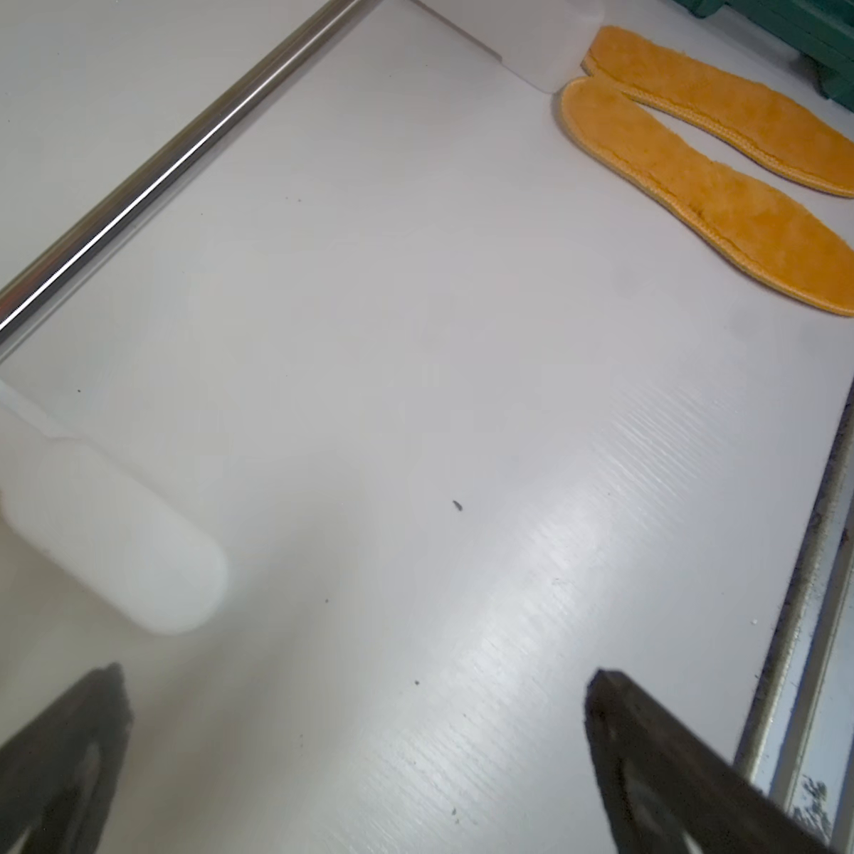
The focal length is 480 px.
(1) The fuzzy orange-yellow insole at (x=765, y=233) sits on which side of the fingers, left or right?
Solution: right
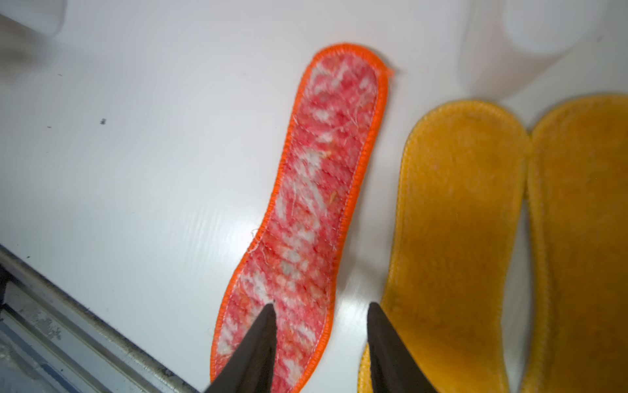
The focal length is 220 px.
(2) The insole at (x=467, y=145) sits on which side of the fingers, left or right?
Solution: right
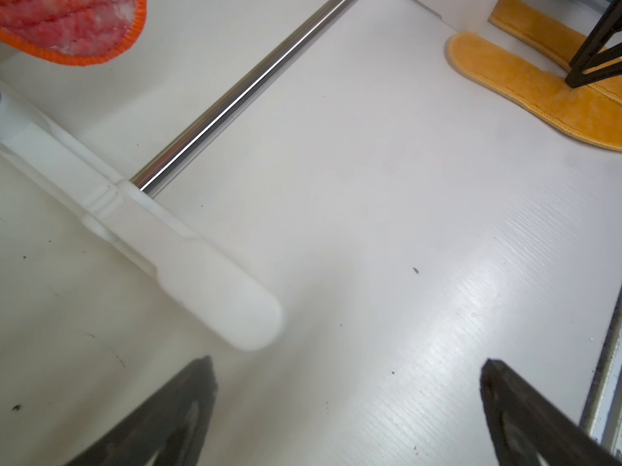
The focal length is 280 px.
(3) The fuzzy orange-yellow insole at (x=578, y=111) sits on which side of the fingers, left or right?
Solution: right
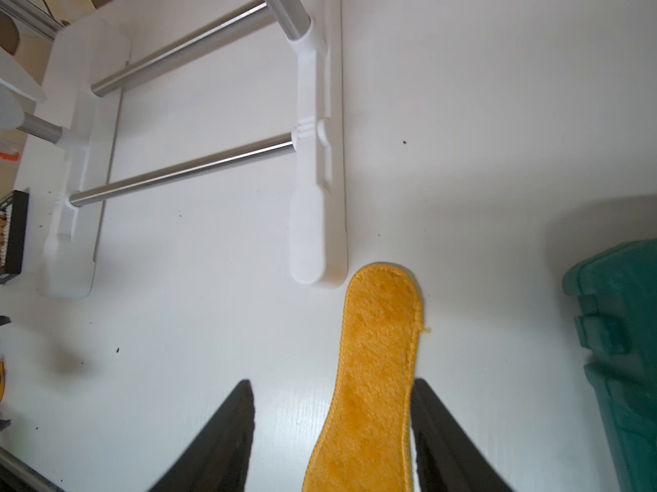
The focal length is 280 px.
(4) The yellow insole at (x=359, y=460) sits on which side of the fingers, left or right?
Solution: right
